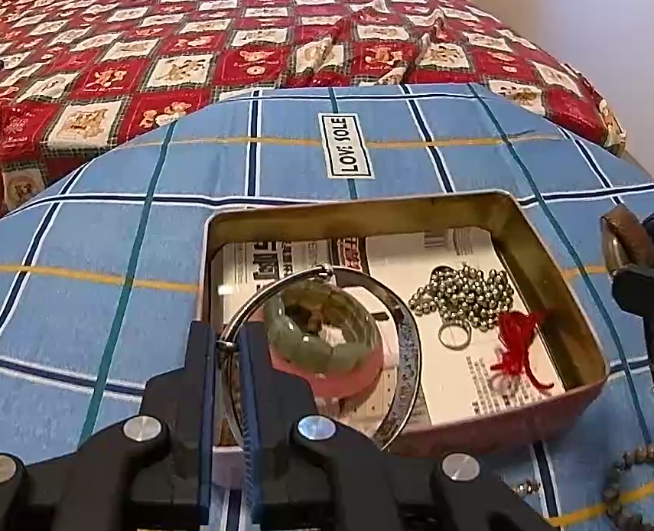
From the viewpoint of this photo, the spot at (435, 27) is 24.4 in away.
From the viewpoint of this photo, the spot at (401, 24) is 26.2 in away.
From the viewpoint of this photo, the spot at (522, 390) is 9.6 in away.
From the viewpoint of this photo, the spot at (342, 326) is 9.7 in away.
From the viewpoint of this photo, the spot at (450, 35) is 25.0 in away.
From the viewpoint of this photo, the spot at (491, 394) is 9.6 in away.
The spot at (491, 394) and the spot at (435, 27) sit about 22.2 in from each other.
